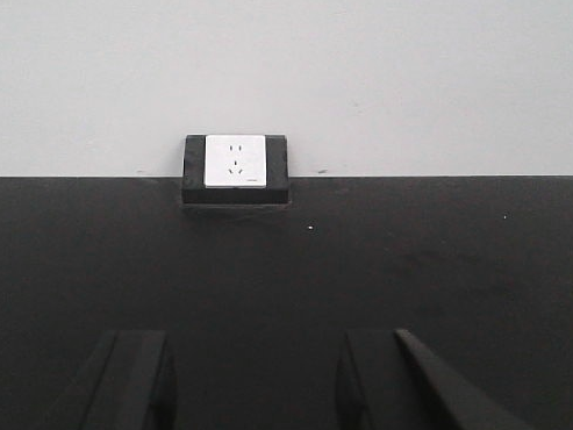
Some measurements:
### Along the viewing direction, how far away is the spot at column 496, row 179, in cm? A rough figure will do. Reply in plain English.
The camera is separated from the spot at column 496, row 179 by 88 cm.

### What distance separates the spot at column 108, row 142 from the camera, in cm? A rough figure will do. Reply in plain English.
The distance from the camera to the spot at column 108, row 142 is 83 cm.

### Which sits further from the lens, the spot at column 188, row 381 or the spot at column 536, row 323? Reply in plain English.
When the spot at column 536, row 323 and the spot at column 188, row 381 are compared by camera distance, the farther is the spot at column 536, row 323.

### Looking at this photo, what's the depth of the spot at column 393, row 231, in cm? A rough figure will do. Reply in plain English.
From the lens, the spot at column 393, row 231 is about 74 cm away.

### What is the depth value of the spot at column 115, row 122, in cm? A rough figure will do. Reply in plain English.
The camera is separated from the spot at column 115, row 122 by 81 cm.

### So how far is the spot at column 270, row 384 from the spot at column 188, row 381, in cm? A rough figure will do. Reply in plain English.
In the real scene, the spot at column 270, row 384 and the spot at column 188, row 381 are separated by 7 cm, point to point.

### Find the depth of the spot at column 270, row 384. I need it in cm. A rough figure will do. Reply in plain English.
From the look of it, the spot at column 270, row 384 is 50 cm from the camera.

